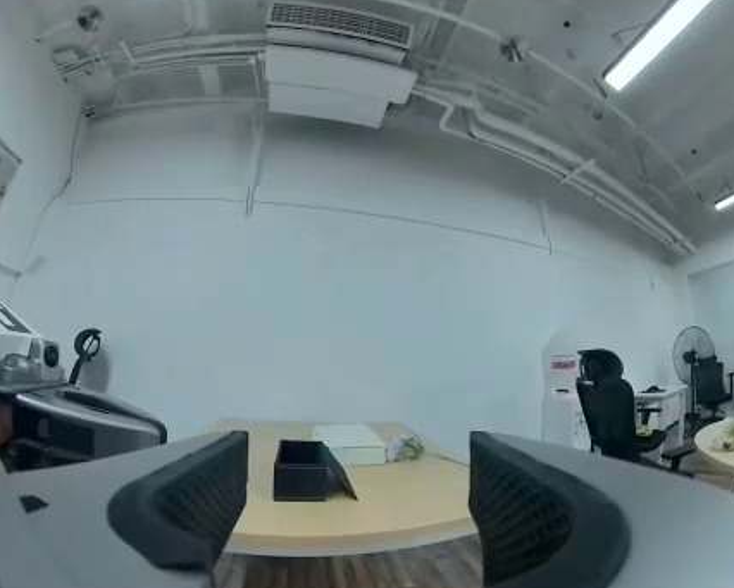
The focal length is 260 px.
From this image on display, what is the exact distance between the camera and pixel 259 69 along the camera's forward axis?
160.1 centimetres

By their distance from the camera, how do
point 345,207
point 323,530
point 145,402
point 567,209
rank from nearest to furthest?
point 323,530 < point 145,402 < point 345,207 < point 567,209

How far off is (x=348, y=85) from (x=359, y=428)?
2027 mm

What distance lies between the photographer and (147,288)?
52.95 inches

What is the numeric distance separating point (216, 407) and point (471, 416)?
1.595 m

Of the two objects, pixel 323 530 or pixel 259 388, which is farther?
pixel 259 388

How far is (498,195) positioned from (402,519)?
247.1 cm

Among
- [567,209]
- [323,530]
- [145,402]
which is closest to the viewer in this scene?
[323,530]

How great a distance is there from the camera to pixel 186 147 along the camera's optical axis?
5.417 ft

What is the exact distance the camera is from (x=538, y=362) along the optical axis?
1807 mm

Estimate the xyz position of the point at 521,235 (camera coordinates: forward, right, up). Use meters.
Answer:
(2.100, 1.351, 0.521)

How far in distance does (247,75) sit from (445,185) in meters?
1.925

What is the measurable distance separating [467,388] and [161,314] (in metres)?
2.017

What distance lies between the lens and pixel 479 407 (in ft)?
5.281

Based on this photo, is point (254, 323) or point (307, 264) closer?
point (254, 323)

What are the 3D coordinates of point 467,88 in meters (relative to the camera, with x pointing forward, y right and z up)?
(1.609, 0.754, 1.521)

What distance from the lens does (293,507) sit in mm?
456

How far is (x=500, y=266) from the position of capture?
1.951 metres

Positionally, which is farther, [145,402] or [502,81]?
[502,81]

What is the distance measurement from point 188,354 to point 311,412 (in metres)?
0.798

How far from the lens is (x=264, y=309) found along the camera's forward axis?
148.0 centimetres

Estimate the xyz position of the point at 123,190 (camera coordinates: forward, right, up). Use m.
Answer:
(1.453, -1.821, 0.808)

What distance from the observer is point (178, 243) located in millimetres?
1461
